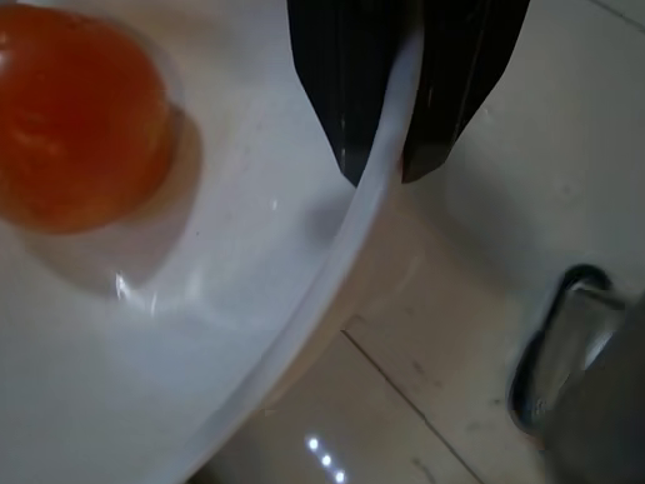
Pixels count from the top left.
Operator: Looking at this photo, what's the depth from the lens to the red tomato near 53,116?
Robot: ~0.119m.
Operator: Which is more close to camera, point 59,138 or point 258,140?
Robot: Point 59,138.
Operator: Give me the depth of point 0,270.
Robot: ~0.154m.
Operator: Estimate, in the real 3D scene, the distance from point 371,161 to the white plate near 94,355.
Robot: ~0.107m.
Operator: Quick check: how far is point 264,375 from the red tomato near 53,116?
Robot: ~0.086m.
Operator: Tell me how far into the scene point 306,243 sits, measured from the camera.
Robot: ~0.129m.
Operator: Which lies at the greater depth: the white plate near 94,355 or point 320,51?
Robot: The white plate near 94,355.
